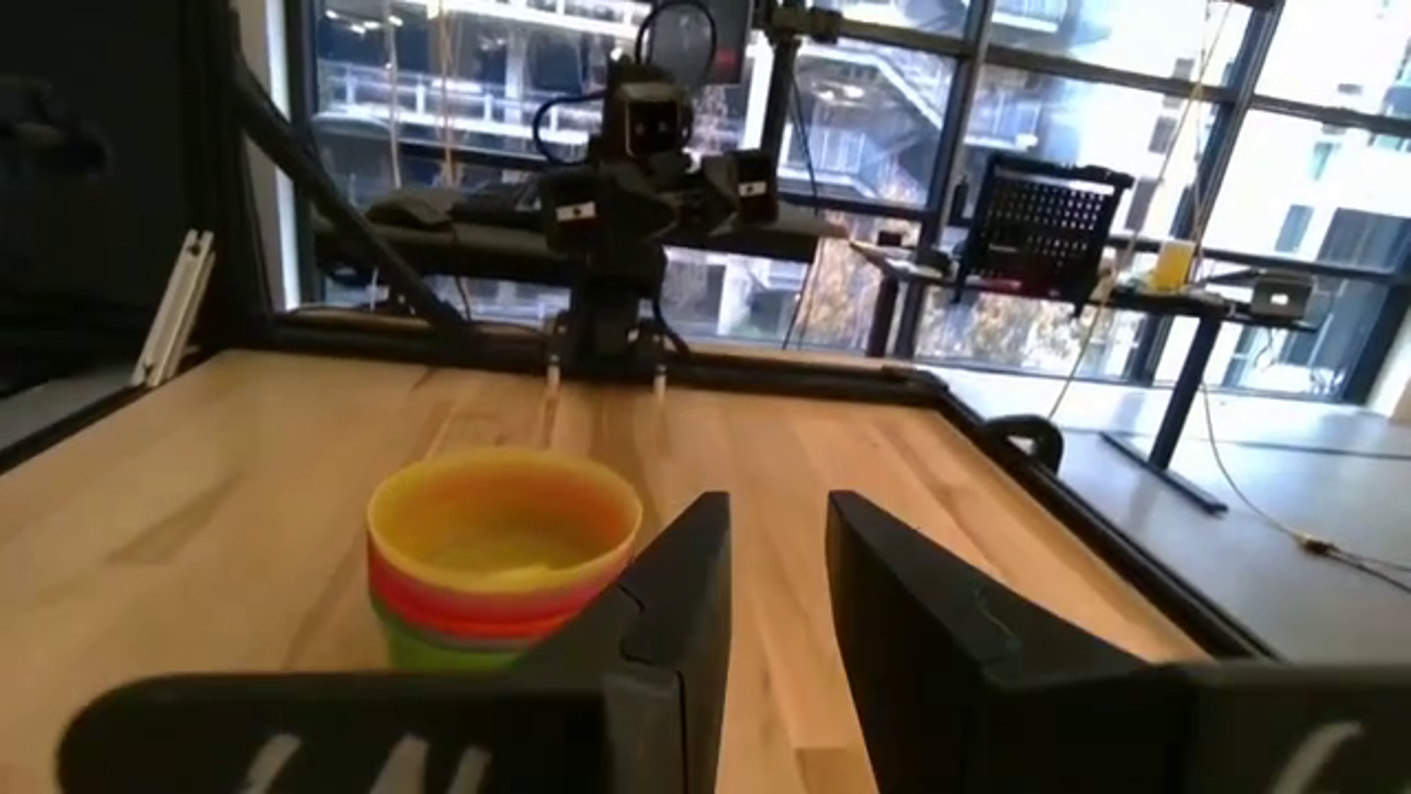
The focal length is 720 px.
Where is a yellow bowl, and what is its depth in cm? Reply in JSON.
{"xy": [508, 521], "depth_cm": 35.3}
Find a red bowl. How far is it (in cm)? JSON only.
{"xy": [536, 605], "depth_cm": 27.3}
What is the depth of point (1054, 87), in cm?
366.7
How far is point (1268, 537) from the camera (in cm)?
274.0
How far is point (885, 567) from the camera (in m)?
0.077
